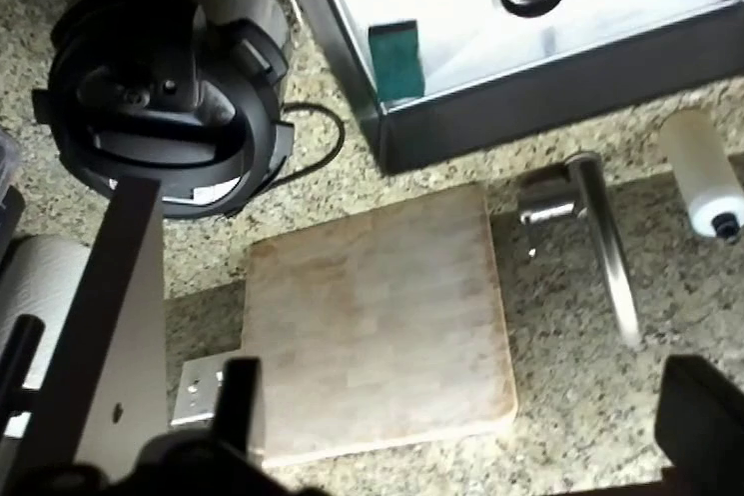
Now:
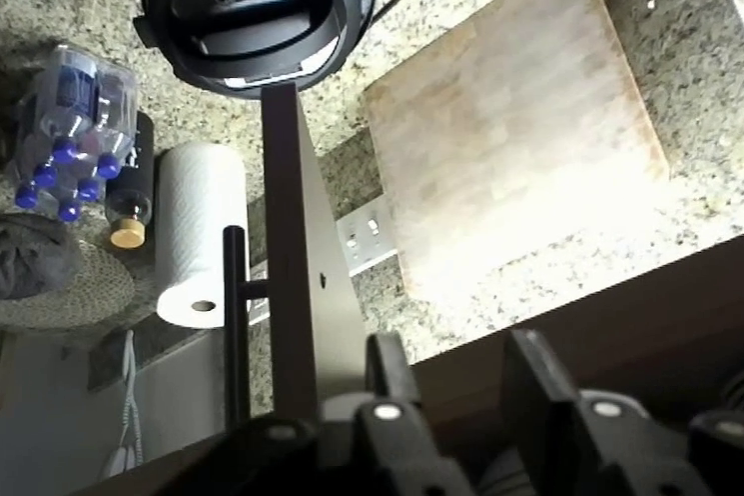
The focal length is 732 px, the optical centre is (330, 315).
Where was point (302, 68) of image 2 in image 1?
[193, 196]
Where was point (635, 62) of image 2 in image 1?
[508, 299]
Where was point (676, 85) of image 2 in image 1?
[539, 331]
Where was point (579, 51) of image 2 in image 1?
[461, 273]
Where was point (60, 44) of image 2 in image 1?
out of view
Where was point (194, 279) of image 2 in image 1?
hidden
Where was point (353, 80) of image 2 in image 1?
[244, 231]
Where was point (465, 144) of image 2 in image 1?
[335, 325]
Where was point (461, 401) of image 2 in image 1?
out of view
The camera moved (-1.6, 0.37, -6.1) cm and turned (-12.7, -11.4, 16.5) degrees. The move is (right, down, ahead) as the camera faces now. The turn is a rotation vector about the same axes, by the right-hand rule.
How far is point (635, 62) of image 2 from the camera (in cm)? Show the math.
Match in image 1: (508, 299)
Lens distortion: small
Without the rotation = (508, 299) rotated by (12.7, 11.4, -16.5) degrees = (643, 48)
Shift in y = 48 - 62 = -14 px
Pixels from centre = 48 - 315 = -267 px
Depth = (focal length * move down - pixels from centre * move ahead) / shift = (732 * 0.37 - (-267) * (-6.1)) / (-14) = (270.84 - 1628.7) / (-14) = -1357.86 / (-14) = 97.0 cm
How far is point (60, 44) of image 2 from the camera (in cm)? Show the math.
Match in image 1: out of view, so can't triangulate
Depth by eye ≈ 103.6 cm
